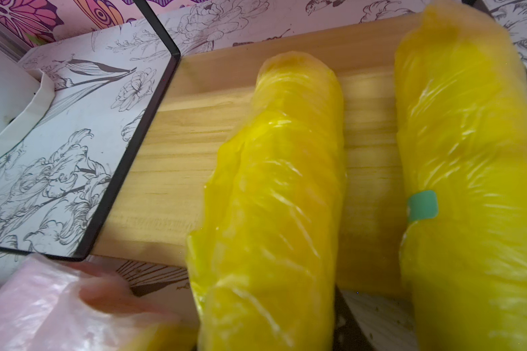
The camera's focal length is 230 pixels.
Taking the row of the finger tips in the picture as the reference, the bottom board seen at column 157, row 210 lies above it.
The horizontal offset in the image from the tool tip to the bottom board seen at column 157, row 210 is 9 cm to the left.
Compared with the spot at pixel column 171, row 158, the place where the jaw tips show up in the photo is lower.
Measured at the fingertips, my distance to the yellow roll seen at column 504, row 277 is 7 cm.
